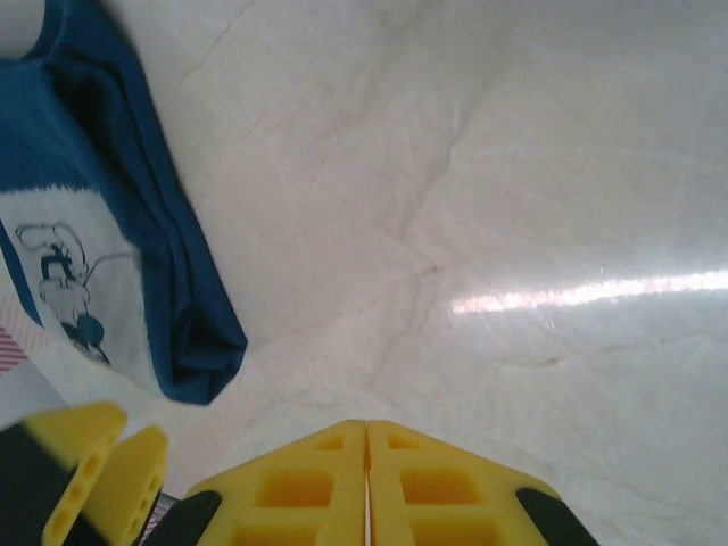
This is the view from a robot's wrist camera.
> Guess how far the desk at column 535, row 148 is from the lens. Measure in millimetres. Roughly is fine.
126 mm
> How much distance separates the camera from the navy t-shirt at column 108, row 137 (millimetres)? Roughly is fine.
193 mm
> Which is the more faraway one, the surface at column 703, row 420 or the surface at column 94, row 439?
the surface at column 94, row 439
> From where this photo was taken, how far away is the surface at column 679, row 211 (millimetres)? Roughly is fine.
116 mm
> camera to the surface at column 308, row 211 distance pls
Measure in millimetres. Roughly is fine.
184 mm
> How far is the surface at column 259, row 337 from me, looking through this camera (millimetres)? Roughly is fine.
256 mm
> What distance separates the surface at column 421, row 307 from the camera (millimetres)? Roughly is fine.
180 mm
